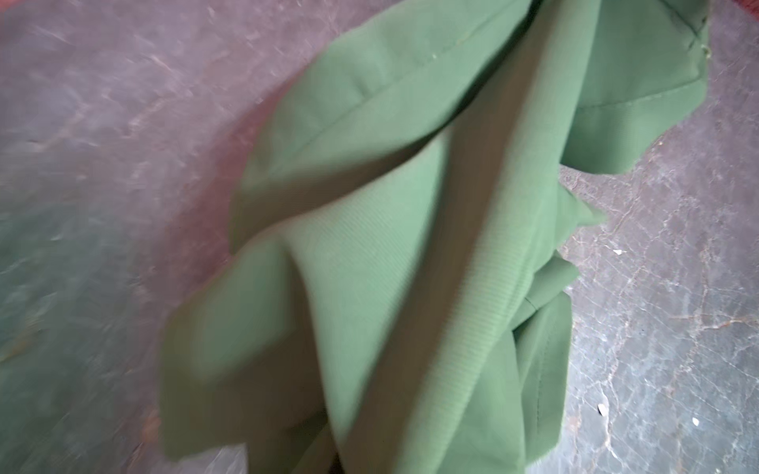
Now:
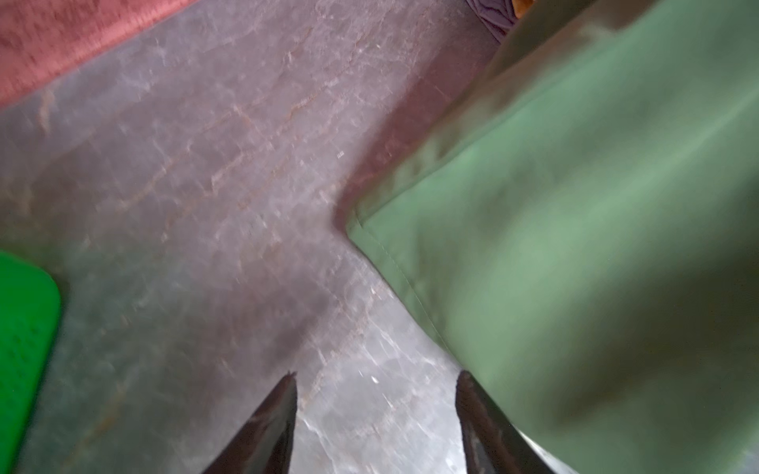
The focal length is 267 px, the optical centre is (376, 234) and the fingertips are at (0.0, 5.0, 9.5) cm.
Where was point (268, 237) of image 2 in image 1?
[187, 176]
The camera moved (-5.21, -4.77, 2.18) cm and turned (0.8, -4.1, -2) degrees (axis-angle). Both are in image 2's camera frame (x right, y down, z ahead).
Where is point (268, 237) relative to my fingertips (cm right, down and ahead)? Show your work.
In image 1: (187, 176)
Lens distortion: small
Corrected for the turn = (187, 176) rotated by (-0.8, 4.1, 2) degrees = (217, 177)
Parallax in y = 177 - 237 = -60 px
Pixels from centre = 177 - 234 = -57 px
Depth = (focal length × move down - pixels from centre × move ahead) / parallax = (267 × (-4.77) - (-57) × 2.18) / (-60) = (-1273.59 - (-124.26)) / (-60) = -1149.33 / (-60) = 19.2 cm
Right of the camera = (x - centre x) × depth / focal length = (268 - 376) × 19.2 / 267 = -7.8 cm
Down from the camera = (y - centre y) × depth / focal length = (237 - 234) × 19.2 / 267 = 0.2 cm
From the fingertips = (right, down, depth) - fingertips = (-7.8, 0.2, 19.2) - (0.0, 5.0, 9.5) = (-7.8, -4.8, 9.7) cm
Between the fingers? no
